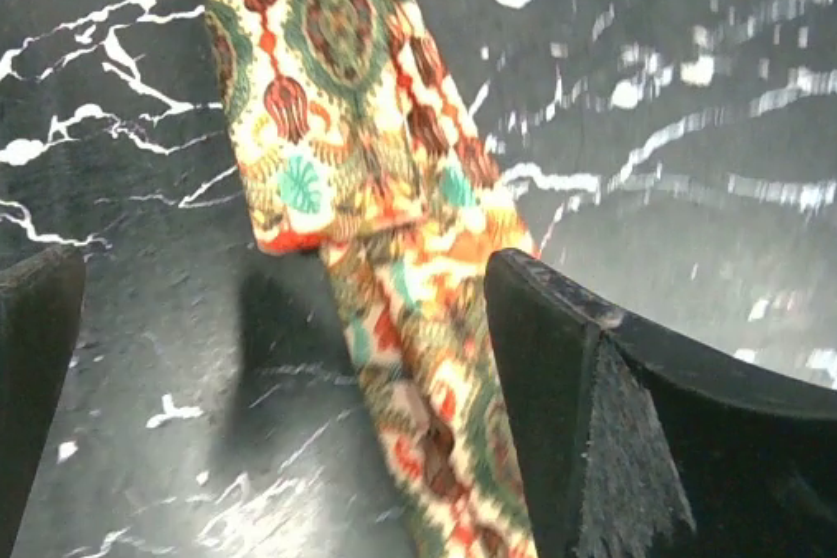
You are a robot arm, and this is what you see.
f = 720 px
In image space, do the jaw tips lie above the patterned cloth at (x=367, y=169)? Nope
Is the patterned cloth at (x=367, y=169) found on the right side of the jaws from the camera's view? Yep
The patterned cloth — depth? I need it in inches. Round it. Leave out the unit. 7
